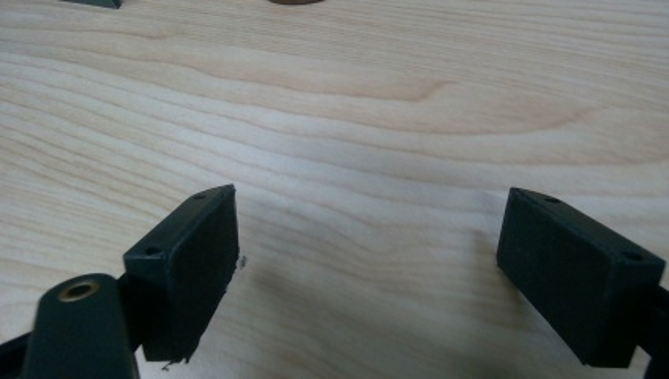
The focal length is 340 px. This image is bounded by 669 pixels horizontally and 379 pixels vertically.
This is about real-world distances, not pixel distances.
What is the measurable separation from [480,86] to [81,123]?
0.548 ft

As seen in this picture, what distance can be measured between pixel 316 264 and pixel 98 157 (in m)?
0.101

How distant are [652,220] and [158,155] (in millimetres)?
171

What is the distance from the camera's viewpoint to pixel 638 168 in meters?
0.112

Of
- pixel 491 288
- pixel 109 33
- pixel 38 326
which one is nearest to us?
pixel 38 326

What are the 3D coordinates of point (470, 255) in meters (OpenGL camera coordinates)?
(0.042, -0.020, -0.106)

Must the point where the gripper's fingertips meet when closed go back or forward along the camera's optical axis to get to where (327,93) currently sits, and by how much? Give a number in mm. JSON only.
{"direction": "forward", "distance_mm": 27}

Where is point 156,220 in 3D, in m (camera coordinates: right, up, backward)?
(-0.064, -0.011, -0.123)

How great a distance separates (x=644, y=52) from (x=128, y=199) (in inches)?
8.07

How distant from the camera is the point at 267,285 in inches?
4.27

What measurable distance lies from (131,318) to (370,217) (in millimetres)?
73

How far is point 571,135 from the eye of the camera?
0.120 m

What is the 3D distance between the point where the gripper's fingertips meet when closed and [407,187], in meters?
0.019

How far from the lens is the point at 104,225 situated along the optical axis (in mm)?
124

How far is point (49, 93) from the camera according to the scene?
15.7cm

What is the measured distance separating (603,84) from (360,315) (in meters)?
0.123

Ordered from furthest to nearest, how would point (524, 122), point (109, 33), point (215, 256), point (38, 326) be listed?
point (109, 33) → point (524, 122) → point (215, 256) → point (38, 326)

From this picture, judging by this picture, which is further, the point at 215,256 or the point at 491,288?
the point at 491,288

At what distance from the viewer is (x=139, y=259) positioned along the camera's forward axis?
61 mm

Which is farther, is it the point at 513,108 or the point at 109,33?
the point at 109,33

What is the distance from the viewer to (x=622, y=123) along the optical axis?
0.393 ft

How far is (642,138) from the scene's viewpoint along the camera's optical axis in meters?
0.117

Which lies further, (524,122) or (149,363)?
(524,122)

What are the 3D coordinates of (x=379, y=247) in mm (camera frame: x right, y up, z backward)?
(15, -19, -110)

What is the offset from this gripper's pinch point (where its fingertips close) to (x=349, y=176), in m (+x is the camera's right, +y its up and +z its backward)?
(-0.003, 0.011, -0.010)

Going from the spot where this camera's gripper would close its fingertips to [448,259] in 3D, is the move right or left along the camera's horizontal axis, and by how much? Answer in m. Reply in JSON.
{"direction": "right", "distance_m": 0.027}

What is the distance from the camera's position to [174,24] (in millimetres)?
170
